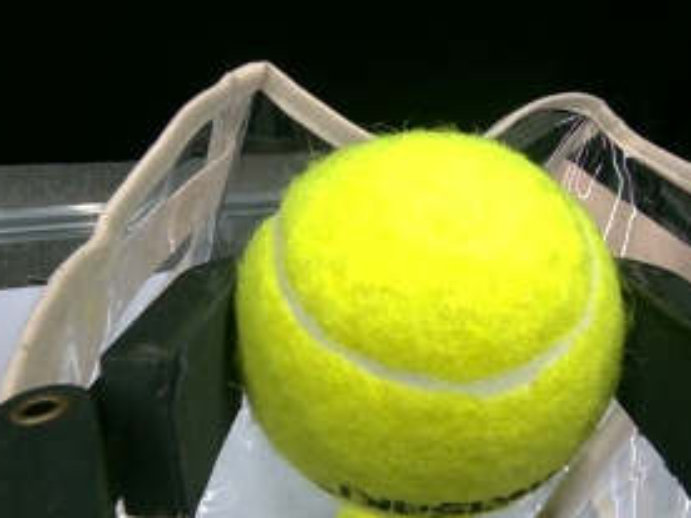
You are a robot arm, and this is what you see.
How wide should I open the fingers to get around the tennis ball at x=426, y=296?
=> 4.6 cm
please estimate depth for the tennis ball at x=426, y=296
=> 5.6 cm
